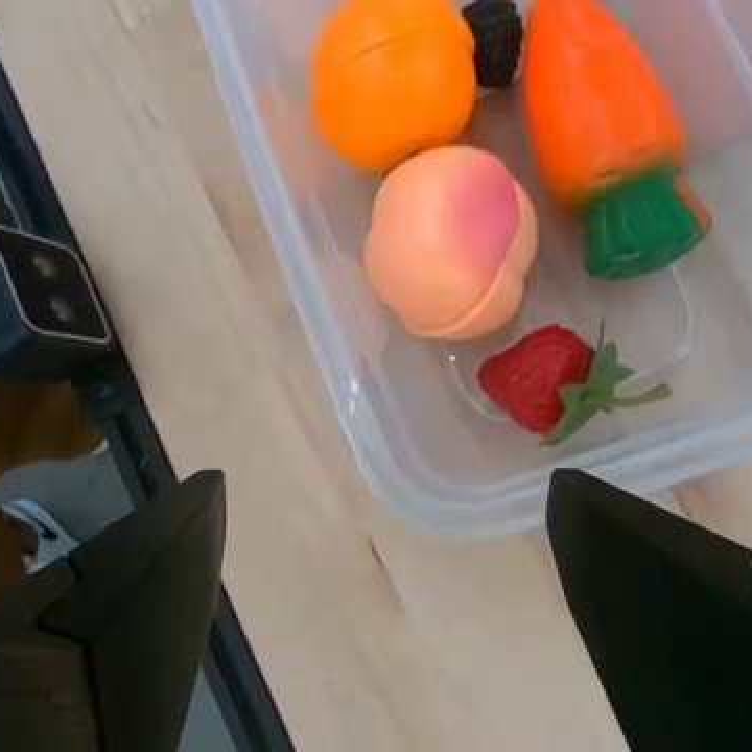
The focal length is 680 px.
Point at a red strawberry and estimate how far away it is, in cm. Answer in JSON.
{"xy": [544, 364], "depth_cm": 19.8}
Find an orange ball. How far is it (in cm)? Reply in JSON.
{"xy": [391, 61], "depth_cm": 19.4}
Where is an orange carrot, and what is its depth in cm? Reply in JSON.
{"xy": [604, 124], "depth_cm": 19.0}
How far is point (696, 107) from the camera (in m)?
0.217
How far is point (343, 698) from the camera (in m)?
0.230
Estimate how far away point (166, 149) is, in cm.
26.9
